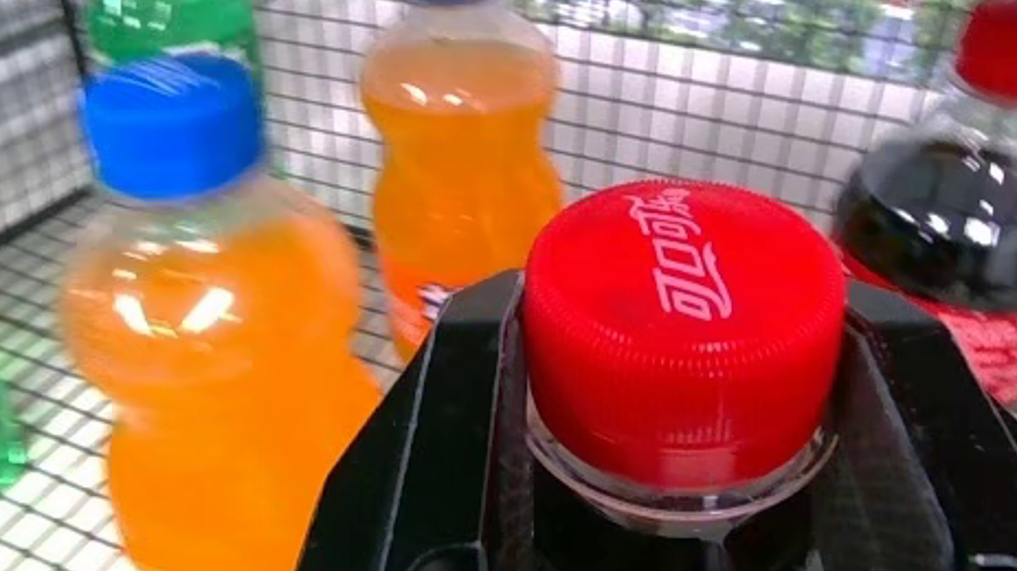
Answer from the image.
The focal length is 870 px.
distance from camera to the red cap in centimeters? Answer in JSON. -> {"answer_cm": 7.2}
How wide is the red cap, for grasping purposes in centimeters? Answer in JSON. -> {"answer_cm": 2.7}
